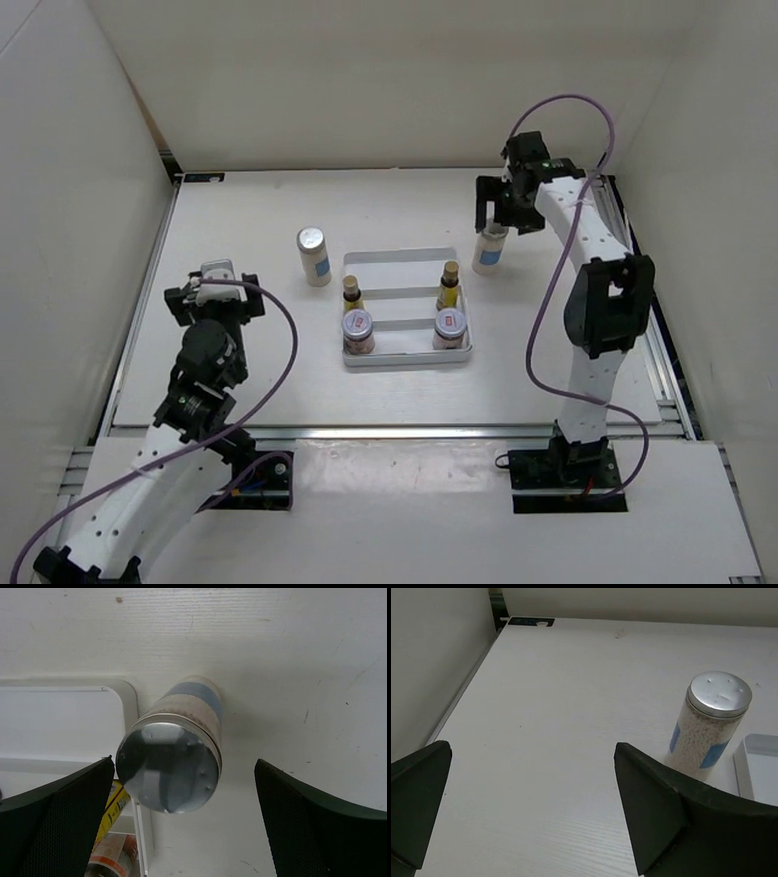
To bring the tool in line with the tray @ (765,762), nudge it right.
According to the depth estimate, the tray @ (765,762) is 0.391 meters from the camera.
